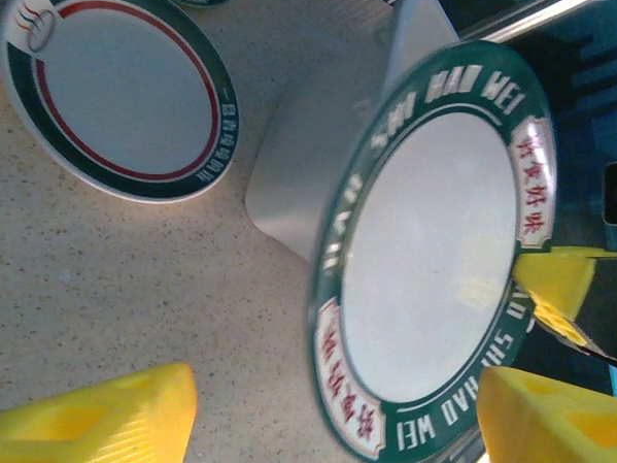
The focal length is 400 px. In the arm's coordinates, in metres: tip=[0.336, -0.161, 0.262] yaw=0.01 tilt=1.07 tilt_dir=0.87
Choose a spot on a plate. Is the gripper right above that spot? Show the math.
Plate: pixel (445, 194)
Where the gripper would land: (35, 357)
Gap right in the picture ≈ 0.083 m
Gap up in the picture ≈ 0.074 m
Picture right, in the arm's axes = (cos(yaw), sin(yaw)) = (cos(0.01), sin(0.01)) = (1.000, 0.010)
Picture up, in the arm's axes = (-sin(yaw), cos(yaw)) = (-0.010, 1.000)
Move = gap right × picture right + gap up × picture up = 0.083 × (1.000, 0.010) + 0.074 × (-0.010, 1.000) = (0.082, 0.075) m
Goal = tip + move = (0.336, -0.161) + (0.082, 0.075) = (0.418, -0.086) m
Distance to move = √(0.082² + 0.075²) = 0.111 m
Lined up (within 0.02 m)? 0.111 ≥ 0.02, so no
